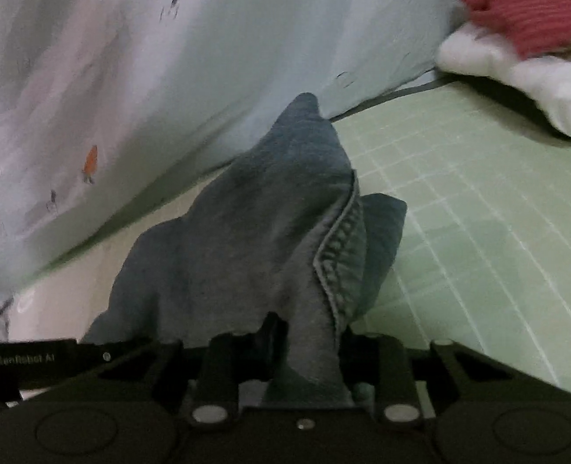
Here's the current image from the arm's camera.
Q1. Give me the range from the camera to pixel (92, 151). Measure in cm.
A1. 46.7 centimeters

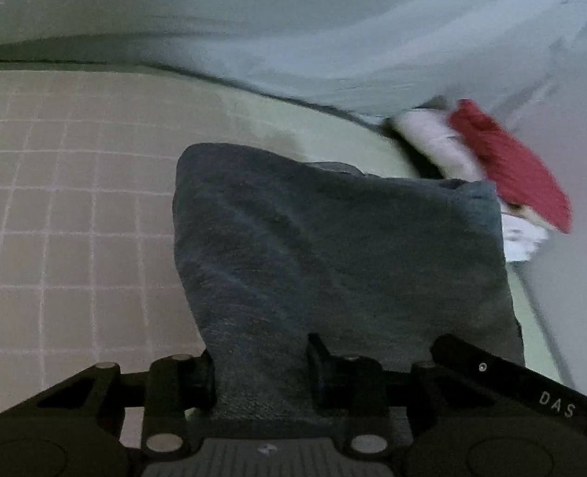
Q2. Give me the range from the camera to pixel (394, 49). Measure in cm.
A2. 44.4 centimeters

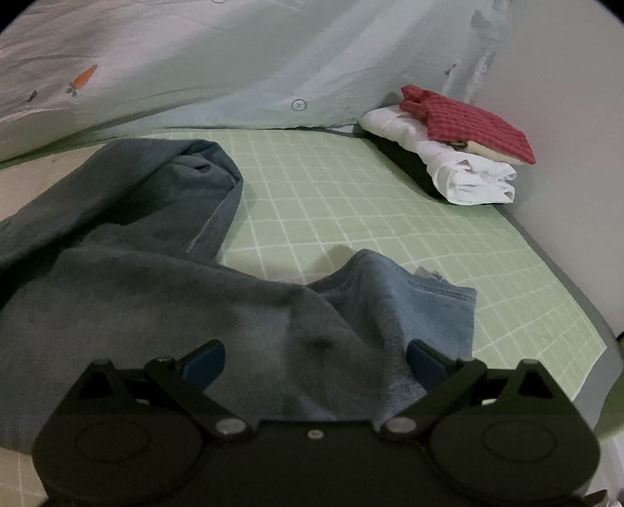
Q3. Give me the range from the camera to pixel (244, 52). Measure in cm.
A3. 39.4 centimeters

